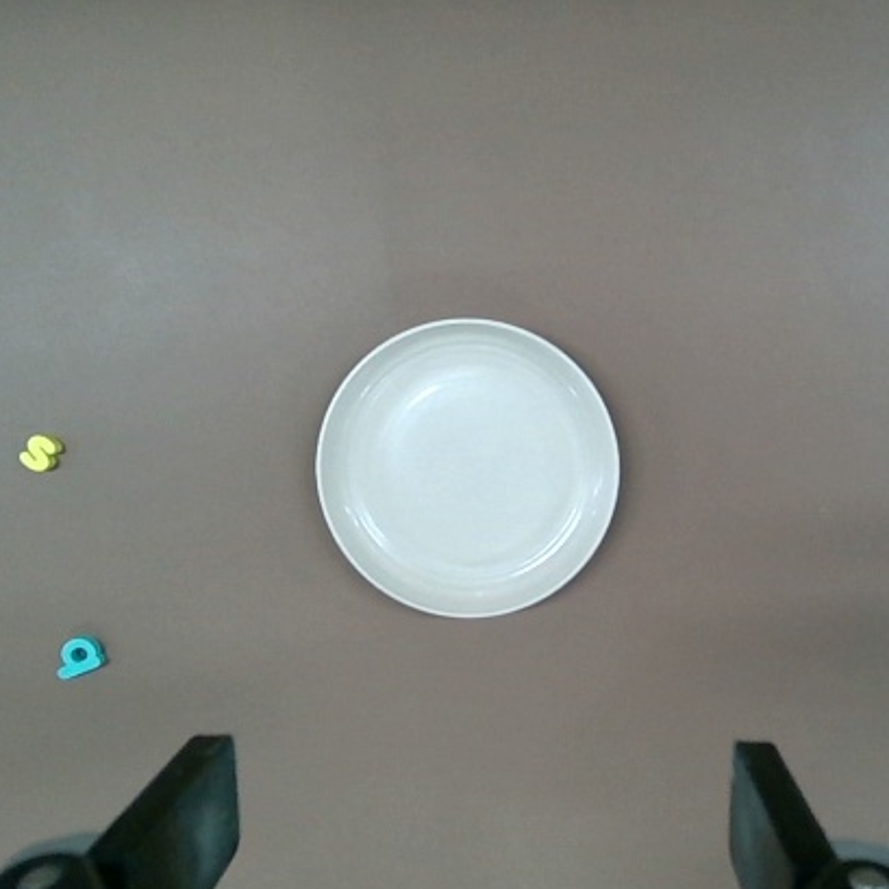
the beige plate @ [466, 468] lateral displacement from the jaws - 4.0 centimeters to the left
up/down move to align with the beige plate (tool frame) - 0.2 centimeters up
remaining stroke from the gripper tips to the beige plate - 41.1 centimeters
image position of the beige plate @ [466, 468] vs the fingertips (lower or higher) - higher
